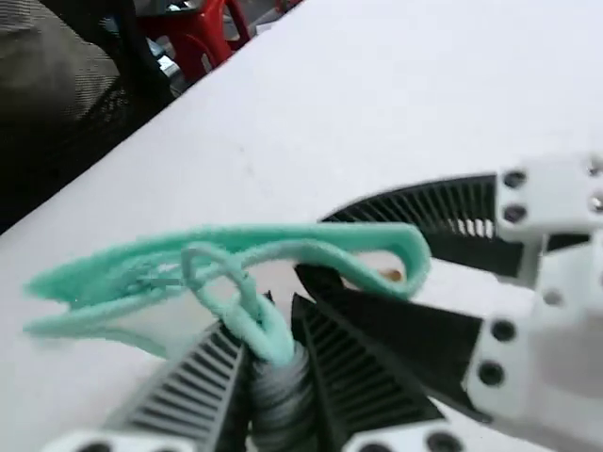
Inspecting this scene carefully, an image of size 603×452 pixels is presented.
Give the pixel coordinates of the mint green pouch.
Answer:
(283,247)

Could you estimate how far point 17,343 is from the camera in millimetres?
378

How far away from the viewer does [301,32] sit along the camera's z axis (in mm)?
555

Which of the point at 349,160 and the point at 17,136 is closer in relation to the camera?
the point at 349,160

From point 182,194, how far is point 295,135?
0.134 metres

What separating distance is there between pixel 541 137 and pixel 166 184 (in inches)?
14.62

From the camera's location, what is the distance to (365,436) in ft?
0.247

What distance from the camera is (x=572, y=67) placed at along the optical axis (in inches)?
17.18

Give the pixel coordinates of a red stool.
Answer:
(203,34)

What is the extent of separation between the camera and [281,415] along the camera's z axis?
99 millimetres

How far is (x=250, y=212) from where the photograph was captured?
1.346 feet

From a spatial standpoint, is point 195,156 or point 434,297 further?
point 195,156

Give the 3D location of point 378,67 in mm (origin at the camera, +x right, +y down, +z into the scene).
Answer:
(86, -183, 490)

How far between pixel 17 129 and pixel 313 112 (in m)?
0.388

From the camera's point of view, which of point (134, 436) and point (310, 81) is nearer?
point (134, 436)

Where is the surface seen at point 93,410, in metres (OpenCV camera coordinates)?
(-0.163, 0.143, 0.333)

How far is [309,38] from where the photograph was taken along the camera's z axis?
54.4 cm

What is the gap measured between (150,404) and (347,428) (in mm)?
39

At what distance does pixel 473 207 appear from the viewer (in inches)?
5.80
